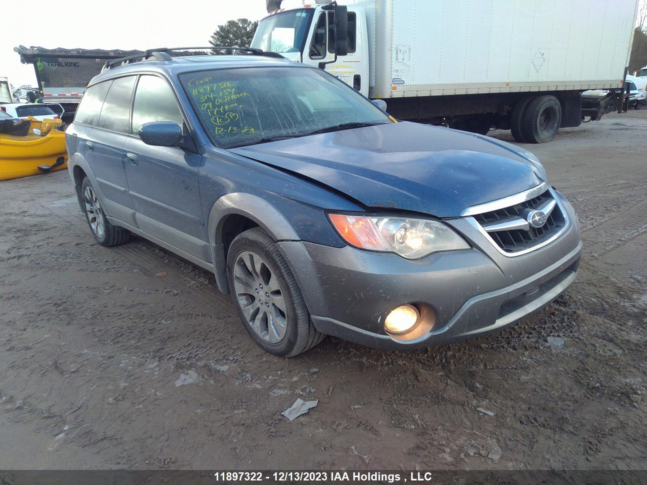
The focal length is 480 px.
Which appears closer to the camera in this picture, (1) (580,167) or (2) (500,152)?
(2) (500,152)

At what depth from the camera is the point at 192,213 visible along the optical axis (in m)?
3.17

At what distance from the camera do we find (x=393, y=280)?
86.0 inches

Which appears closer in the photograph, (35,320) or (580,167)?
(35,320)

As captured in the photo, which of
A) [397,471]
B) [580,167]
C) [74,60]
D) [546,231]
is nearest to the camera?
[397,471]

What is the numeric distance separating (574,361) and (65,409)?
9.12 feet

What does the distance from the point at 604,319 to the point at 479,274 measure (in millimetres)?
1333

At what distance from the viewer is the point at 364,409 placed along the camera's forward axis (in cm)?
240

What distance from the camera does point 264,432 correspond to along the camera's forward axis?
2.29 metres

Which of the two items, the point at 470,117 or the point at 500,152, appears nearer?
the point at 500,152

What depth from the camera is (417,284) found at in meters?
2.19

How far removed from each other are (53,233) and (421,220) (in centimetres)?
501

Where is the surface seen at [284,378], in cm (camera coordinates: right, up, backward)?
(-22, -77, -268)

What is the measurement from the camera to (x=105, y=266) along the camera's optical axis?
451 cm

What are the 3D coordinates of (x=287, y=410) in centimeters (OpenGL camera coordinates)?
(-18, -86, -242)

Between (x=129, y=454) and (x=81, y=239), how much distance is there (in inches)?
150

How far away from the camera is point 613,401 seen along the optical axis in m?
2.31

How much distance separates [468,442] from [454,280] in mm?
730

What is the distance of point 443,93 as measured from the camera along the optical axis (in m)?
9.70

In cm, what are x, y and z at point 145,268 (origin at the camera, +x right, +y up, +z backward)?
(-166, -24, -442)

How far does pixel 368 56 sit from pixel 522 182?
7.04 m

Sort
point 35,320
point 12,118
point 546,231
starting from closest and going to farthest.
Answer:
point 546,231 < point 35,320 < point 12,118

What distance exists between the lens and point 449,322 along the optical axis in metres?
2.28
